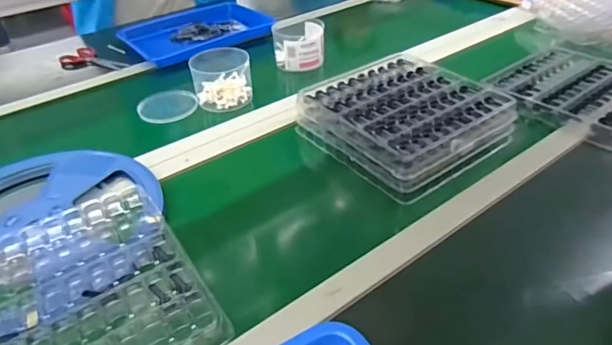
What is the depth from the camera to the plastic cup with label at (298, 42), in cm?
100.1
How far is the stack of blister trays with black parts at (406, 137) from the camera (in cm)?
74.1
